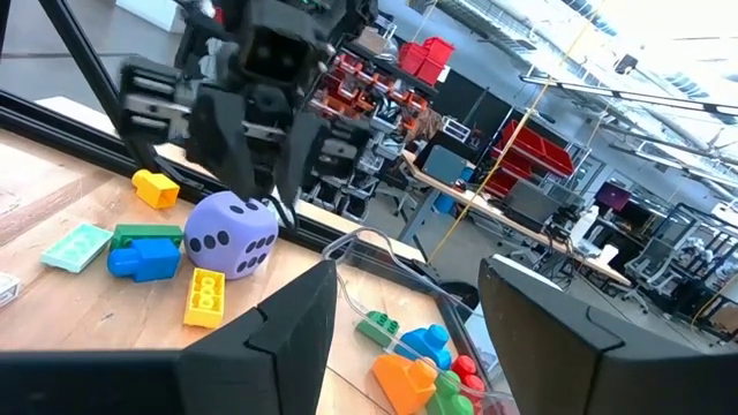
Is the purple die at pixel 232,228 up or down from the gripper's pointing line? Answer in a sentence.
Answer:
In the tool frame, pointing straight at the purple die at pixel 232,228 requires the gripper to move down.
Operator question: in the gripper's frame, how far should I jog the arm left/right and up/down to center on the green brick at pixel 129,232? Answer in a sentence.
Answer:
Aligning the claw with the green brick at pixel 129,232 in the end effector's frame takes 10.3 inches to the left and 4.0 inches down.
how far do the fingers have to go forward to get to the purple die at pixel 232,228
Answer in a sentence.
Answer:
Ignoring sideways offset, the purple die at pixel 232,228 is ahead of the fingertips along the gripper's axis by 11.1 inches.
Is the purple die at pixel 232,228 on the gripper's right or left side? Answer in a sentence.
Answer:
Measured against the claw, the purple die at pixel 232,228 lies left.
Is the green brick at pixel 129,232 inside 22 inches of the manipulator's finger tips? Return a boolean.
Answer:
true
